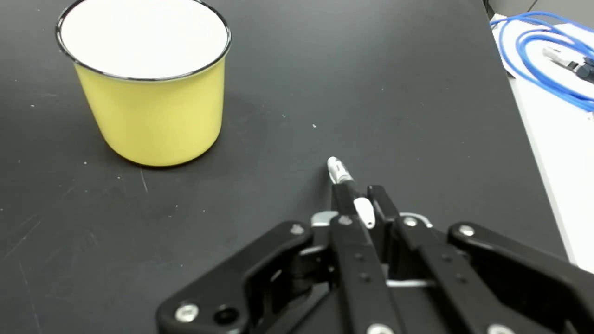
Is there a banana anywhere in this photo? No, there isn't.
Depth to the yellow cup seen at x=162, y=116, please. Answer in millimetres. Around 204mm
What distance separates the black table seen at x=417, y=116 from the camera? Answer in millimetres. Around 341mm
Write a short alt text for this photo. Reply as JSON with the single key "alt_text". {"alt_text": "A black robot gripper over a dark tabletop, near a yellow cup with a dark rim"}
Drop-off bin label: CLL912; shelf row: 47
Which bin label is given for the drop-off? CLL912
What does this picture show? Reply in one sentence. A black gripper reaches over a dark, scuffed surface holding a slim object with a silvery tip, with a yellow cup to the left and a coiled blue cable at the upper right.
